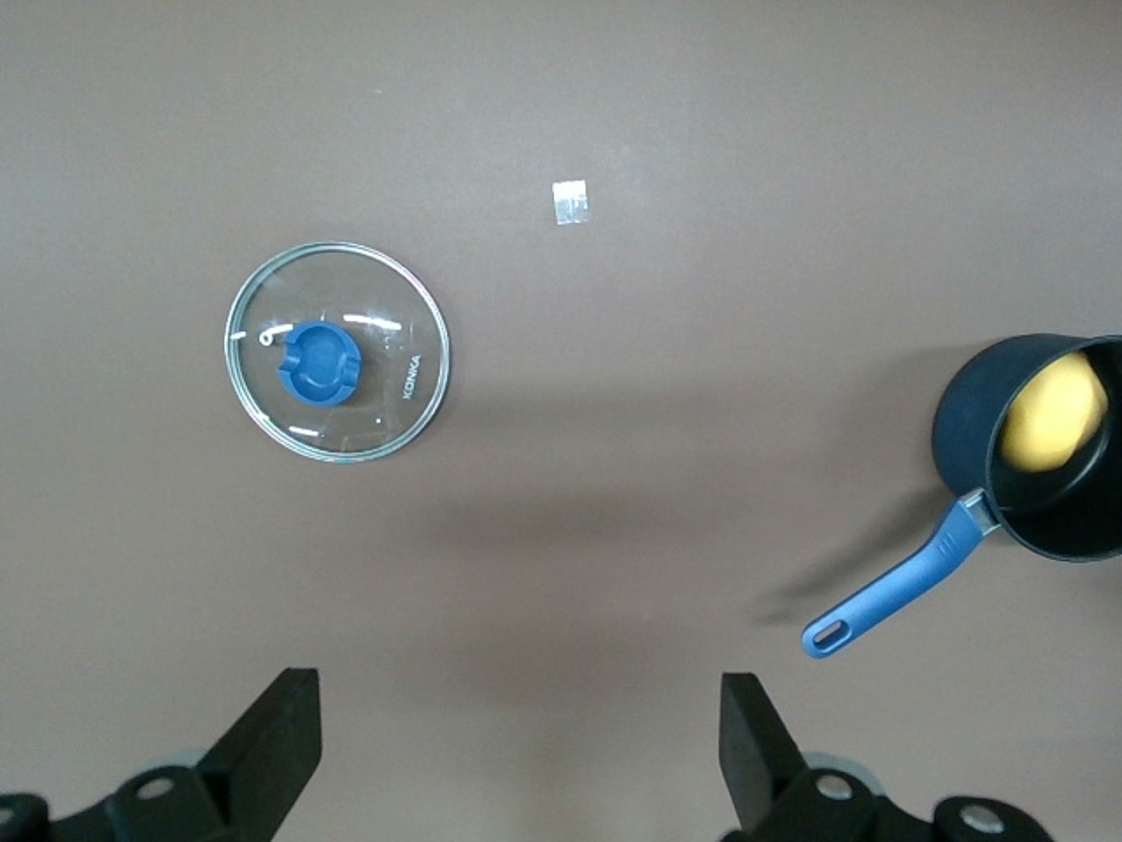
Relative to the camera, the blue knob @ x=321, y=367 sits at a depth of 49.1 cm.
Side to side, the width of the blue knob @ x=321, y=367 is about 5.2 cm.
